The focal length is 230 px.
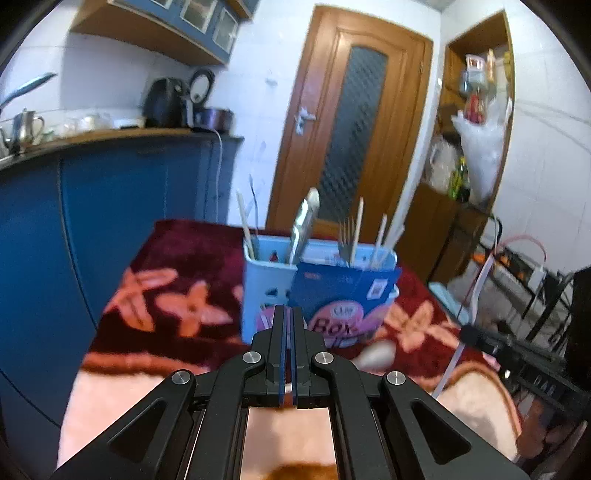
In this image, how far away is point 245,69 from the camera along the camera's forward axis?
1.14 meters

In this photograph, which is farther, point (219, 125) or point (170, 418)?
point (219, 125)

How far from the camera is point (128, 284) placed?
26.4 centimetres

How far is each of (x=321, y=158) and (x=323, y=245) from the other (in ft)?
4.09

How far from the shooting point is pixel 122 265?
2.016 feet

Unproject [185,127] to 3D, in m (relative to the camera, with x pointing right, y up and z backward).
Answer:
(-0.510, 0.609, -0.901)

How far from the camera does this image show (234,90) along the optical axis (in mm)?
1217

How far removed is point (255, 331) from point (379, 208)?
143.5cm

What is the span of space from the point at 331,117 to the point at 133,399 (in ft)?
4.99

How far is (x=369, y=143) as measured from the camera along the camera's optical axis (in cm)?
128.3

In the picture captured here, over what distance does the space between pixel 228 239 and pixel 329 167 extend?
44.45 inches

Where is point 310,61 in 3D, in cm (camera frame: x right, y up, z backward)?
(12.7, 121.1, -106.4)

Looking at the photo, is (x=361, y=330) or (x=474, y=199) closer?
(x=361, y=330)

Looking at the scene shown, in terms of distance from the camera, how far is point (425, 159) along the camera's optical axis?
3.820ft

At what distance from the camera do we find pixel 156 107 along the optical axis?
78.2 centimetres

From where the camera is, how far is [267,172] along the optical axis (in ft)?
4.79

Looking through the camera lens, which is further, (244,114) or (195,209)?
(244,114)

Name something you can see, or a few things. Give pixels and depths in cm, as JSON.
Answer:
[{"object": "metal fork", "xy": [346, 238], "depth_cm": 27.4}, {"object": "dark red flowered blanket", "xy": [174, 266], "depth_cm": 33.2}, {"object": "light blue utensil box", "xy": [273, 281], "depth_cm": 21.0}, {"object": "steel utensil", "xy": [305, 225], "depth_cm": 25.9}]
